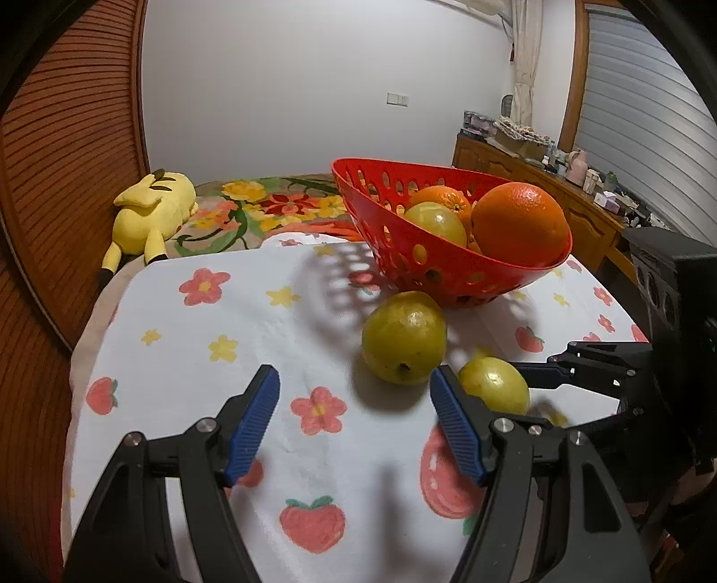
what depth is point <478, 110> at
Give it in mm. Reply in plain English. Relative to the camera, point <478, 110> sits at a depth of 1806 mm.
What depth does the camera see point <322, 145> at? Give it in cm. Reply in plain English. Along the camera's viewing axis, point <322, 145> is 182.4 cm out.
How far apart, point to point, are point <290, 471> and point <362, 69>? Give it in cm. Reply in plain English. Straight-line distance, point <290, 471> to point <362, 69>: 217.0 cm.
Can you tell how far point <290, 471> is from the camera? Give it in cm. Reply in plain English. The depth of point <290, 471> is 13.4 cm.
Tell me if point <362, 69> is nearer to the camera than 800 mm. nope
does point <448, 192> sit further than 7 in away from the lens yep
